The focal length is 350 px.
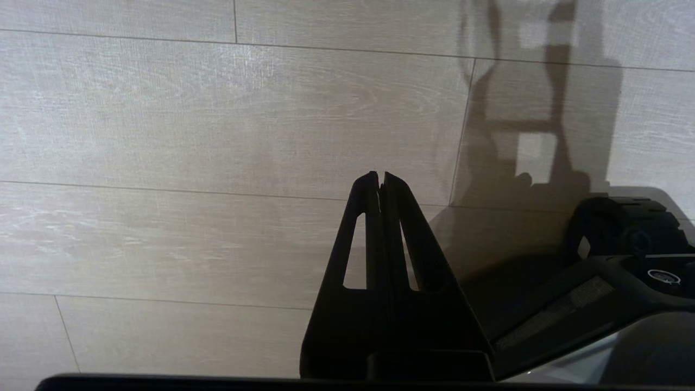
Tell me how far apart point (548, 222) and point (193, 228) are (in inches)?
20.30

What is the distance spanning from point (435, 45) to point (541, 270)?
35.2 centimetres

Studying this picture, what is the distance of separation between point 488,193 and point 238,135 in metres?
0.35

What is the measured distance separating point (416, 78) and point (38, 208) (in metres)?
0.57

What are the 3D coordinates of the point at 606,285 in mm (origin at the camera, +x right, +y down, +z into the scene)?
(222, 76, 303)

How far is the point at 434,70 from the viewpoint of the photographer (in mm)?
427

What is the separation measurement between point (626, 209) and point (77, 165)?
70.1 cm

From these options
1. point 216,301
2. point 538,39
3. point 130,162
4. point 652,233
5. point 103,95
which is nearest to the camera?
point 652,233

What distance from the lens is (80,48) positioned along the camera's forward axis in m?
0.42

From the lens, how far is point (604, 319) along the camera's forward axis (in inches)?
11.05

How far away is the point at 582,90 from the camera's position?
1.419ft

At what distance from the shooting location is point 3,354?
62.5 centimetres

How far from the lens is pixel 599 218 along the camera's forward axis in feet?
1.42

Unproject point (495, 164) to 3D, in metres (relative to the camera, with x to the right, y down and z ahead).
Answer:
(0.195, -0.045, 0.472)

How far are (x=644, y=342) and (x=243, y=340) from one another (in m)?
0.54

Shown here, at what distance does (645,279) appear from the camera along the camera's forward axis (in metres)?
0.30

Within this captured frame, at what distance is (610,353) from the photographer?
28.1 centimetres

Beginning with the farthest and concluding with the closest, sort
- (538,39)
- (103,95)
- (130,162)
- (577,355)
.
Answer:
(130,162), (103,95), (538,39), (577,355)

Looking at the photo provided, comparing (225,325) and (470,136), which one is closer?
(470,136)

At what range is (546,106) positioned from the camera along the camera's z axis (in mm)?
441

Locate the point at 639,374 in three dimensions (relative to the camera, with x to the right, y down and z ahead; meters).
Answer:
(0.239, 0.145, 0.289)

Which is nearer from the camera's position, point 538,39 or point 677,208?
point 538,39
